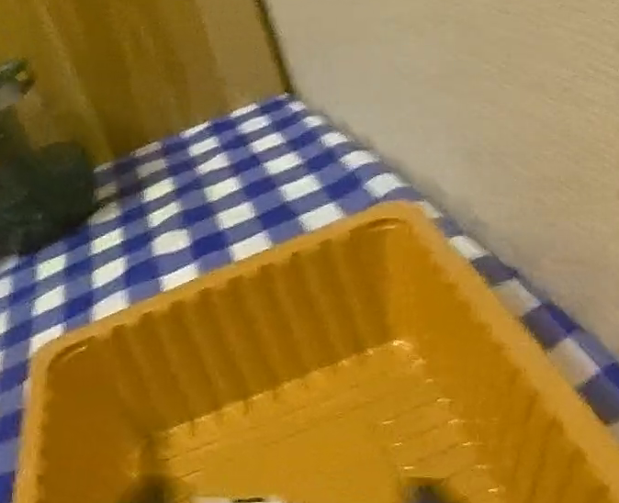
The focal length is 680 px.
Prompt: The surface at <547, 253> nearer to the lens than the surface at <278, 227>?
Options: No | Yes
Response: Yes

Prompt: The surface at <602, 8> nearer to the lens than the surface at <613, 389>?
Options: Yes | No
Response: Yes

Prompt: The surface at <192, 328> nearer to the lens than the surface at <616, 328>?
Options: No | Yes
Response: No

